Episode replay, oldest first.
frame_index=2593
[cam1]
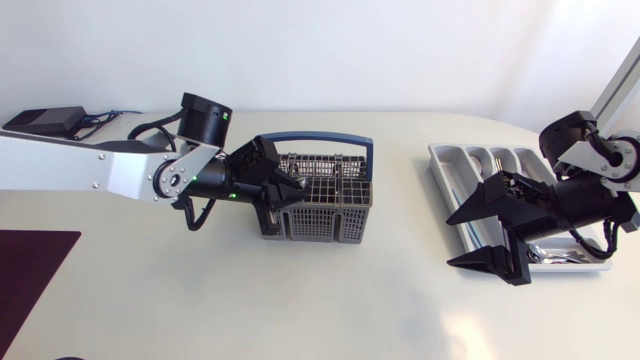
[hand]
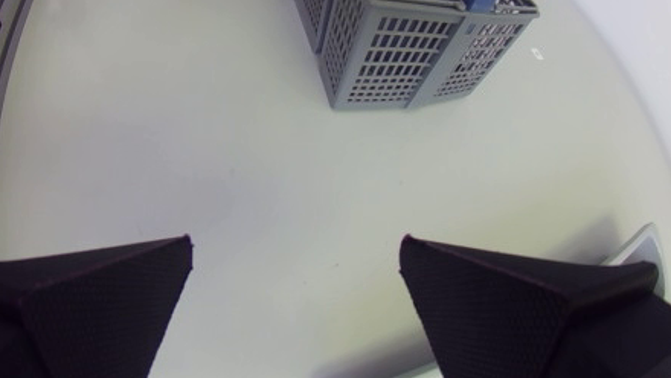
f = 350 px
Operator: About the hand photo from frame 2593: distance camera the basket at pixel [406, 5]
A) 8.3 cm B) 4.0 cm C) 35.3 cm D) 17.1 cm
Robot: D) 17.1 cm
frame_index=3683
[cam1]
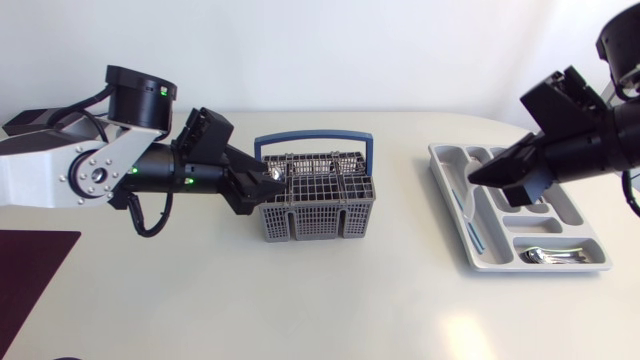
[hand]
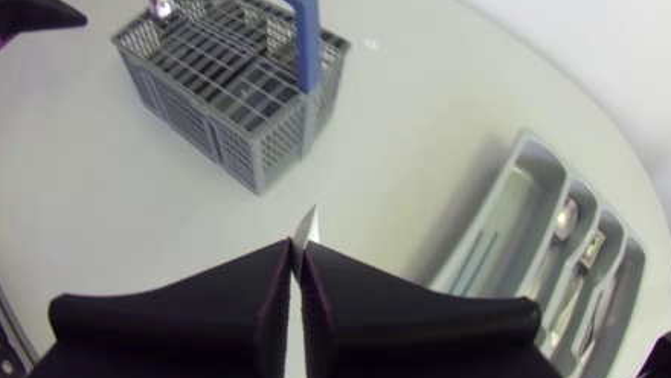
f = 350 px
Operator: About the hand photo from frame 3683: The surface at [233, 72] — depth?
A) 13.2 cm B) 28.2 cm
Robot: B) 28.2 cm
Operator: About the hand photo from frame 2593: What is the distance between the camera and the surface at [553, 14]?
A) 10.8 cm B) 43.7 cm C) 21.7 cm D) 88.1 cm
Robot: B) 43.7 cm
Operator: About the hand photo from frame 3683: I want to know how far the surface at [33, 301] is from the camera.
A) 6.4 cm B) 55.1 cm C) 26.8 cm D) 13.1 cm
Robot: C) 26.8 cm
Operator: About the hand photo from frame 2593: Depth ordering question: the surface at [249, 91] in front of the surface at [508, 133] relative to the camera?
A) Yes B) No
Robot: A) Yes
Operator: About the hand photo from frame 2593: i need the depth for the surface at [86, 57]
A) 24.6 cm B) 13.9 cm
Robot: A) 24.6 cm
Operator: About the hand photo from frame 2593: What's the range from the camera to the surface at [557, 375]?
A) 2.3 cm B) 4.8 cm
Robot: B) 4.8 cm
